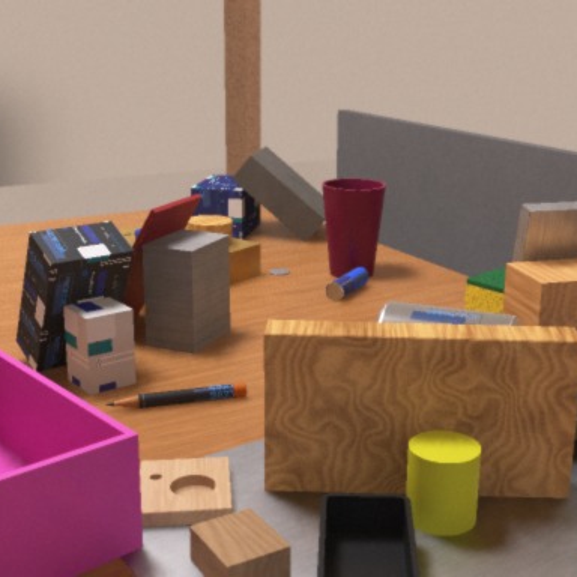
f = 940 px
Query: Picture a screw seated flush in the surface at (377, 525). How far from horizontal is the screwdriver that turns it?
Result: 0°
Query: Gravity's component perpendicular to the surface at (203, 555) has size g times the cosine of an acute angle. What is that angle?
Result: 89°
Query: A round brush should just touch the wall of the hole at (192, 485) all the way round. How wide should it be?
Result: 3 cm
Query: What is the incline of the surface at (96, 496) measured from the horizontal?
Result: 90°
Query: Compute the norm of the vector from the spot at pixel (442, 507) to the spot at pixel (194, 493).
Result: 16 cm
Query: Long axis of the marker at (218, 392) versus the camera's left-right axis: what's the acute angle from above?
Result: 16°
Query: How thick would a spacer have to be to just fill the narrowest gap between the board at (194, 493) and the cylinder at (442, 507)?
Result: 11 cm
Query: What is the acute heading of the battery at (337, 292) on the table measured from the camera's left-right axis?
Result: 62°
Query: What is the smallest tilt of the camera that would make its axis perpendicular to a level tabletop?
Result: 73°
